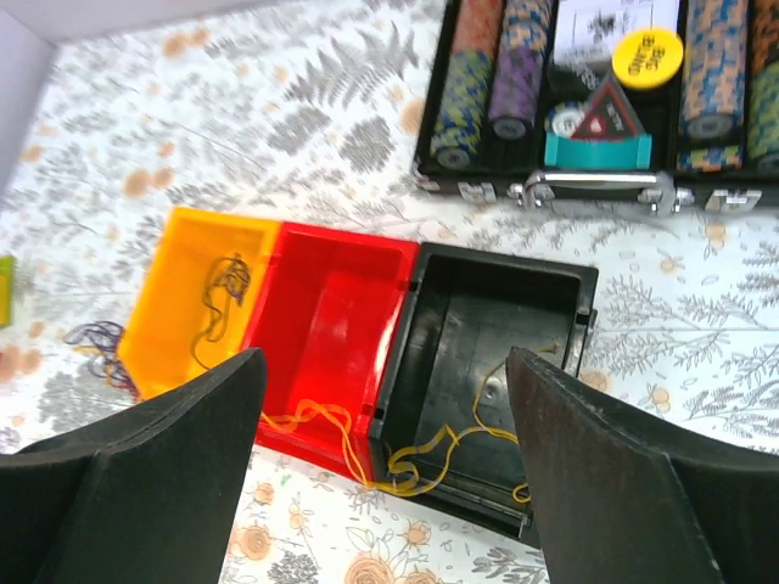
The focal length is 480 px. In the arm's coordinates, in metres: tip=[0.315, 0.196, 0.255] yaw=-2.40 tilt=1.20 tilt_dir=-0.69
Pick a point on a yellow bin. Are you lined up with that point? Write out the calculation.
Yellow bin: at (166, 349)
Going straight down, the gripper lands at: (495, 410)
Gap right in the image: about -0.295 m
Gap up in the image: about 0.059 m
Image right, in the arm's axes = (cos(yaw), sin(yaw)) = (cos(-2.40), sin(-2.40)) = (-0.737, -0.675)
Image up, in the arm's axes = (-sin(yaw), cos(yaw)) = (0.675, -0.737)
Move = gap right * image right + gap up * image up = -0.295 * (-0.737, -0.675) + 0.059 * (0.675, -0.737) = (0.257, 0.156) m
Goal = tip + move = (0.315, 0.196) + (0.257, 0.156) = (0.572, 0.352) m
Distance to move = sqrt(0.257^2 + 0.156^2) = 0.301 m
Lined up (within 0.02 m)? 0.301 >= 0.02, so no
